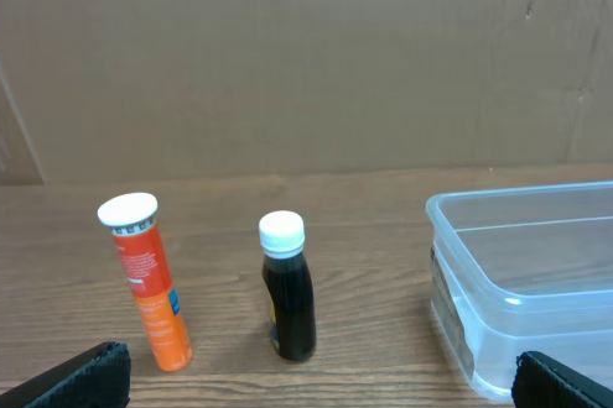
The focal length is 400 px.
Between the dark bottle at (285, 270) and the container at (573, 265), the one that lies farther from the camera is the container.
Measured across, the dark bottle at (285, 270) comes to 1.2 inches.
